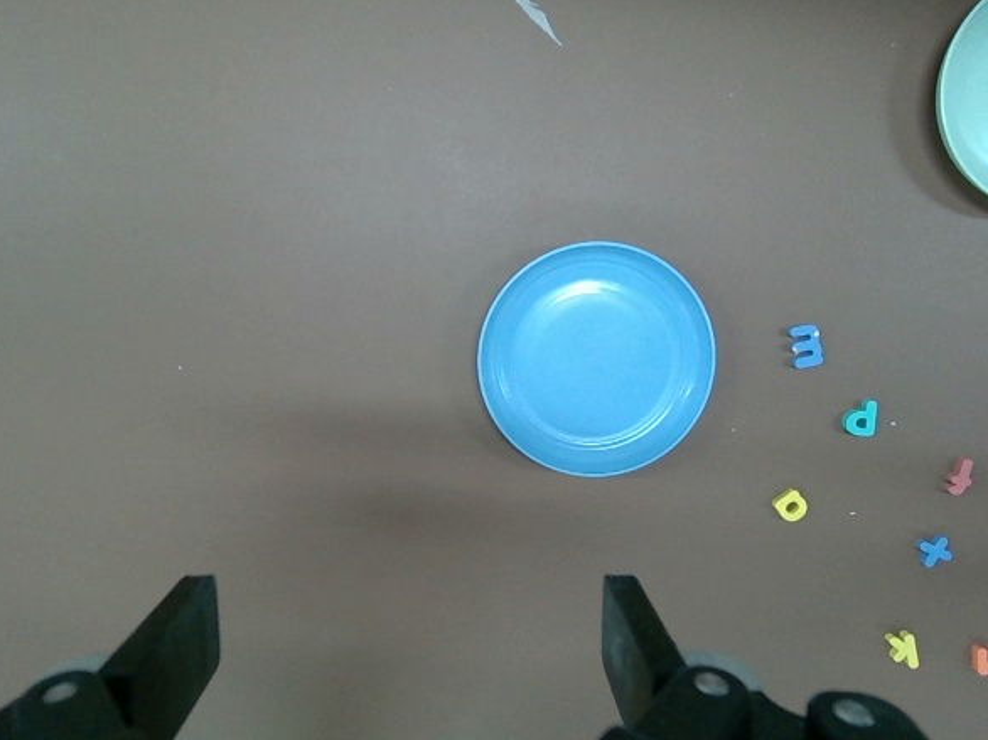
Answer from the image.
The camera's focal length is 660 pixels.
how far the blue plate at (596, 344) from gripper fingers
421 millimeters
